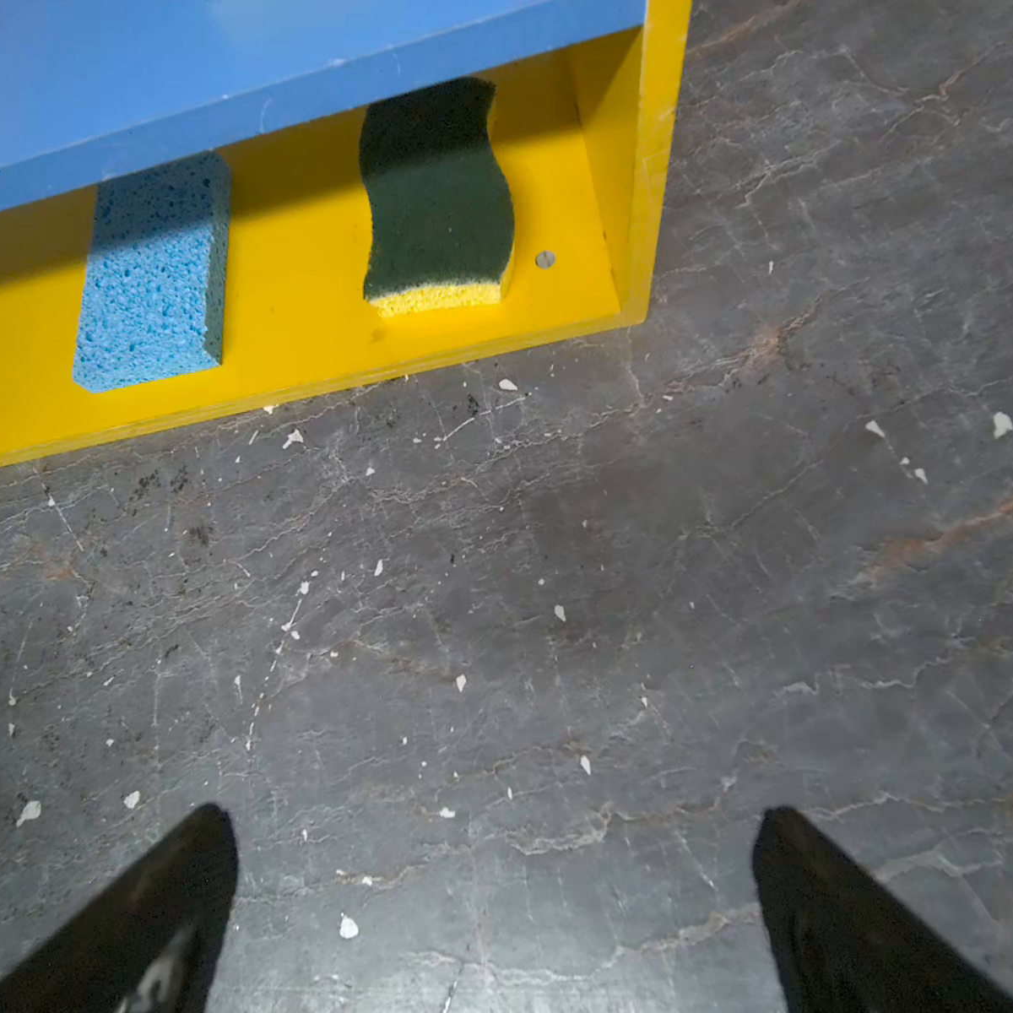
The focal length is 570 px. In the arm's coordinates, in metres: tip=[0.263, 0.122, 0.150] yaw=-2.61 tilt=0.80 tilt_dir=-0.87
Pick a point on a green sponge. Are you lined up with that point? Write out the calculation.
Green sponge: pixel (434, 181)
Where the gripper would land if lowered straight down: (553, 757)
Gap right in the picture ≈ -0.045 m
Gap up in the picture ≈ 0.240 m
Picture right, in the arm's axes = (cos(yaw), sin(yaw)) = (cos(-2.61), sin(-2.61)) = (-0.862, -0.507)
Picture up, in the arm's axes = (-sin(yaw), cos(yaw)) = (0.507, -0.862)
Move = gap right × picture right + gap up × picture up = -0.045 × (-0.862, -0.507) + 0.240 × (0.507, -0.862) = (0.160, -0.184) m
Target = tip + move = (0.263, 0.122) + (0.160, -0.184) = (0.423, -0.062) m
Distance to move = √(0.160² + (-0.184)²) = 0.244 m
Lined up (within 0.02 m)? 0.244 ≥ 0.02, so no
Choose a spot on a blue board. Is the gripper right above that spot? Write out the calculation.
Blue board: pixel (90, 89)
Where the gripper would land if lowered straight down: (553, 757)
Gap right in the picture ≈ -0.114 m
Gap up in the picture ≈ 0.176 m
Picture right, in the arm's axes = (cos(yaw), sin(yaw)) = (cos(-2.61), sin(-2.61)) = (-0.862, -0.507)
Picture up, in the arm's axes = (-sin(yaw), cos(yaw)) = (0.507, -0.862)
Move = gap right × picture right + gap up × picture up = -0.114 × (-0.862, -0.507) + 0.176 × (0.507, -0.862) = (0.188, -0.094) m
Target = tip + move = (0.263, 0.122) + (0.188, -0.094) = (0.451, 0.028) m
Distance to move = √(0.188² + (-0.094)²) = 0.210 m
Lined up (within 0.02 m)? 0.210 ≥ 0.02, so no
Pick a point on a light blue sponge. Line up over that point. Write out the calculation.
Light blue sponge: pixel (158, 258)
Where the gripper would land if lowered straight down: (553, 757)
Gap right in the picture ≈ -0.197 m
Gap up in the picture ≈ 0.229 m
Picture right, in the arm's axes = (cos(yaw), sin(yaw)) = (cos(-2.61), sin(-2.61)) = (-0.862, -0.507)
Picture up, in the arm's axes = (-sin(yaw), cos(yaw)) = (0.507, -0.862)
Move = gap right × picture right + gap up × picture up = -0.197 × (-0.862, -0.507) + 0.229 × (0.507, -0.862) = (0.286, -0.098) m
Target = tip + move = (0.263, 0.122) + (0.286, -0.098) = (0.549, 0.024) m
Distance to move = √(0.286² + (-0.098)²) = 0.302 m
Lined up already (within 0.02 m)? 0.302 ≥ 0.02, so no
